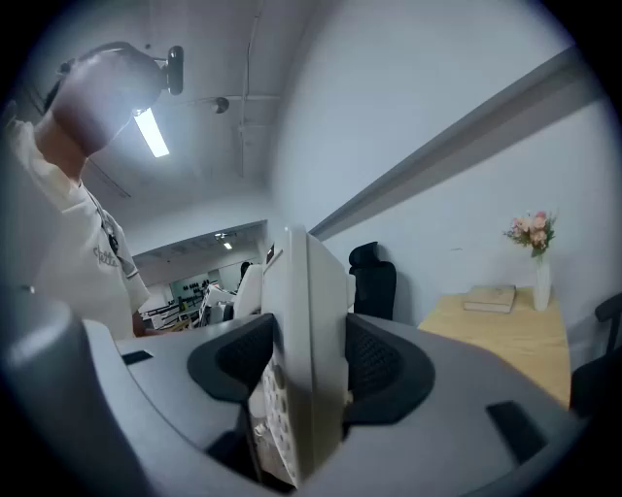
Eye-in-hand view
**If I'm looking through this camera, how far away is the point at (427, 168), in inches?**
I'd estimate 23.7 inches.

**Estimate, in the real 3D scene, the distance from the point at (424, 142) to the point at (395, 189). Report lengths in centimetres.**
About 37.9 centimetres apart.

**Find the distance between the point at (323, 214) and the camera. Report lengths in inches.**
The camera is 53.3 inches from the point at (323, 214).

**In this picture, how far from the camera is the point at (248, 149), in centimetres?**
The point at (248, 149) sits about 211.4 centimetres away.

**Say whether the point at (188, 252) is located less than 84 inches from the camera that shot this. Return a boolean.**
False

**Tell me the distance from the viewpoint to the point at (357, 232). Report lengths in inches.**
48.8 inches.

